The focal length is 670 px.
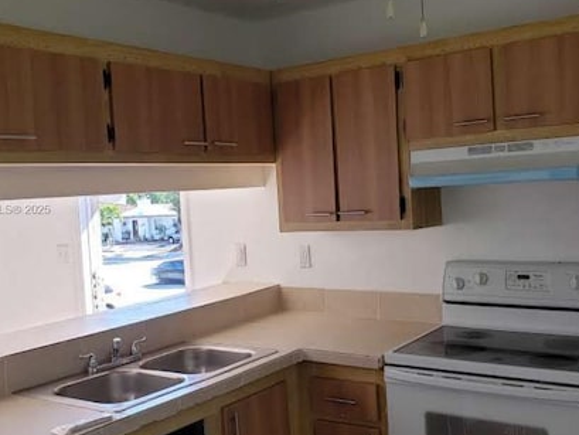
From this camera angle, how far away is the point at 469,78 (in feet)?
8.68

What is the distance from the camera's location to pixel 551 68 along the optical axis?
8.09 feet

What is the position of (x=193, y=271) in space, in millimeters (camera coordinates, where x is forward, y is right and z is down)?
(3868, -544, 305)

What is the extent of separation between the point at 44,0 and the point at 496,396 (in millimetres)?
2349

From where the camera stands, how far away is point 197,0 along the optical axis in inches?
129

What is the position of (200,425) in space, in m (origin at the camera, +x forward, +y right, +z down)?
(2.40, -0.31, 0.73)

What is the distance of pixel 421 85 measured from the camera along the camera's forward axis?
277cm

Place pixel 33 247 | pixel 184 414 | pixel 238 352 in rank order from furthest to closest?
pixel 33 247
pixel 238 352
pixel 184 414

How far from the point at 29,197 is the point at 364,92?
56.4 inches

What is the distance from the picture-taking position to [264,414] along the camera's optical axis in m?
2.65

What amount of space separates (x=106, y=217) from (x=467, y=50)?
2552mm

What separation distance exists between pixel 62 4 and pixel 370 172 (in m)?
1.48

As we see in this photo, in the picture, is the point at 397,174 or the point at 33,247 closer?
the point at 397,174

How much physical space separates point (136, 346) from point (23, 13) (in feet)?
4.62

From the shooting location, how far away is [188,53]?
3.40 m

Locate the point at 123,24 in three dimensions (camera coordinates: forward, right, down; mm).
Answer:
(3108, -752, -877)

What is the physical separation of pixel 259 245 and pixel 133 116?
1.22m

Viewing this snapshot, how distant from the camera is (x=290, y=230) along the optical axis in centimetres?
324

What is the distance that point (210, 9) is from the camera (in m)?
3.44

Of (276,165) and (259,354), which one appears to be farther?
(276,165)

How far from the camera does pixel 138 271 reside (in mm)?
4217

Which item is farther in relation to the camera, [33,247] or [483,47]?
[33,247]

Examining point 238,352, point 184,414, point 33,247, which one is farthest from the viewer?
point 33,247
